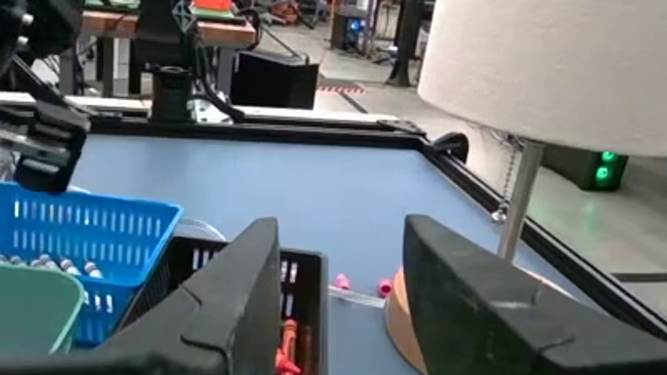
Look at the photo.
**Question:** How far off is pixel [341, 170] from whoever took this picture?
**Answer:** 27.8 inches

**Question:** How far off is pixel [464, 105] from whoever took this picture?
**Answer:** 13.5 inches

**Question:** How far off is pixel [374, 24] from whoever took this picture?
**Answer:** 172.5 inches

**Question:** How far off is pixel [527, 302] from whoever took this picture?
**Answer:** 2.9 inches

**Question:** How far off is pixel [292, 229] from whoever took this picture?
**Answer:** 20.9 inches

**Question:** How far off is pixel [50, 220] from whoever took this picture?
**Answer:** 16.4 inches

